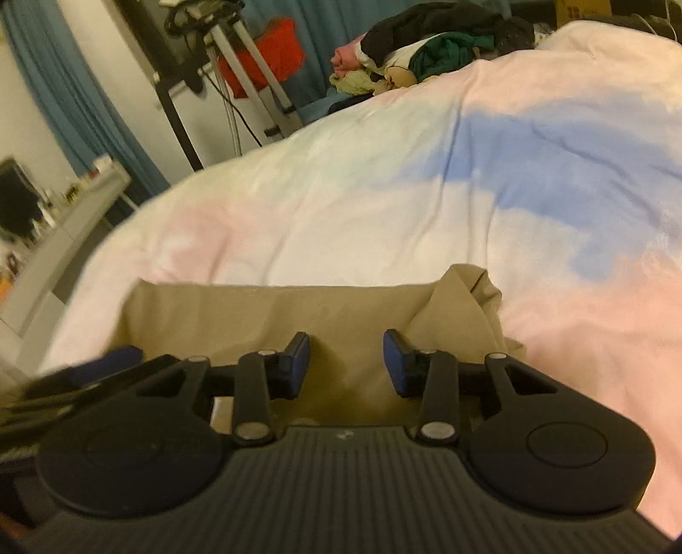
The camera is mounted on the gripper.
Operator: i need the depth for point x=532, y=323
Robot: Approximately 0.155 m
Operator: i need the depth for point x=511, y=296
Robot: Approximately 0.171 m
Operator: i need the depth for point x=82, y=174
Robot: Approximately 1.403 m
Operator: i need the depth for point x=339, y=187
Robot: Approximately 0.320 m
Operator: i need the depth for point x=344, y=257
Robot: Approximately 0.248 m
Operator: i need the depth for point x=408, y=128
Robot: Approximately 0.334 m
